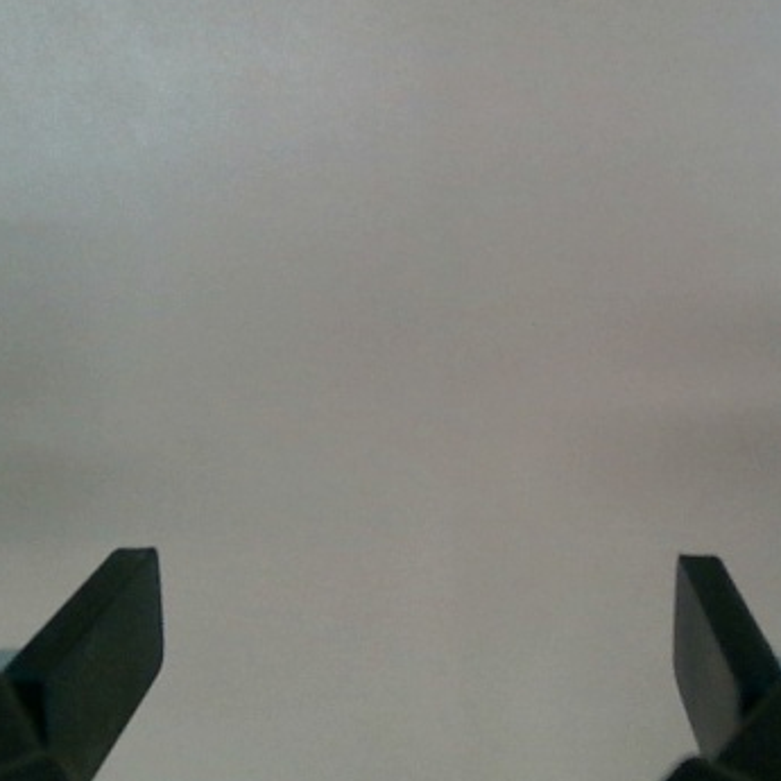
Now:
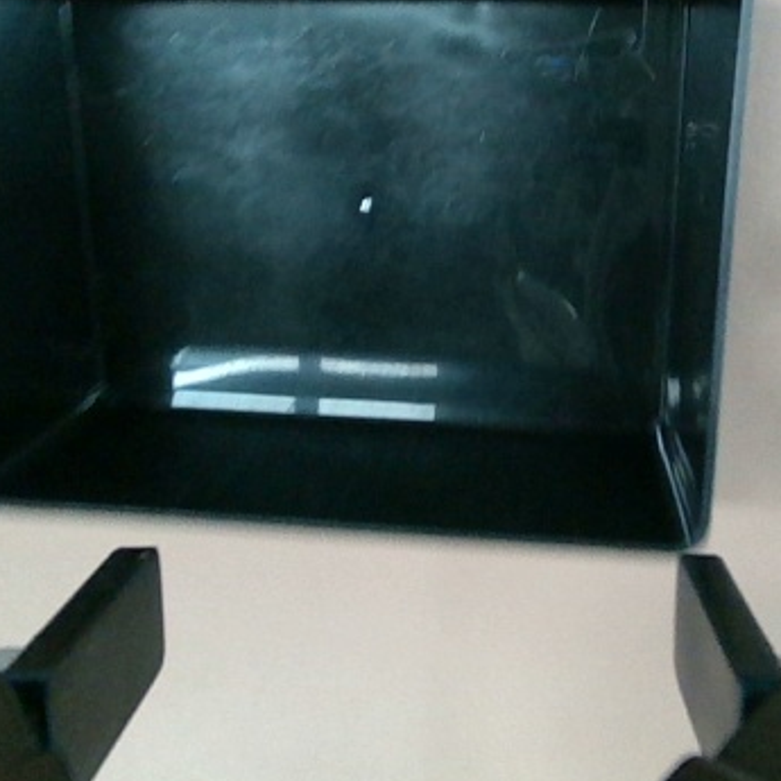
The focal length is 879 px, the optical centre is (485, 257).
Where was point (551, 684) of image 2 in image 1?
[564, 664]
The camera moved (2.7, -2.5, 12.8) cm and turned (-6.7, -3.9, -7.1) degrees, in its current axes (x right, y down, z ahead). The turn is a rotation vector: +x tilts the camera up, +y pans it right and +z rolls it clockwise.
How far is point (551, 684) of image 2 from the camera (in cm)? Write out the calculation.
Same point in image 1: (564, 664)
Lens distortion: small
Without the rotation = (564, 664) rotated by (6.7, 3.9, 7.1) degrees = (577, 557)
Parallax in y = 557 - 684 = -127 px
Pixels from centre = 557 - 257 = 300 px
Depth = (focal length * move down - pixels from centre * move ahead) / parallax = (879 * (-2.5) - 300 * 12.8) / (-127) = (-2197.5 - 3840) / (-127) = -6037.5 / (-127) = 47.5 cm
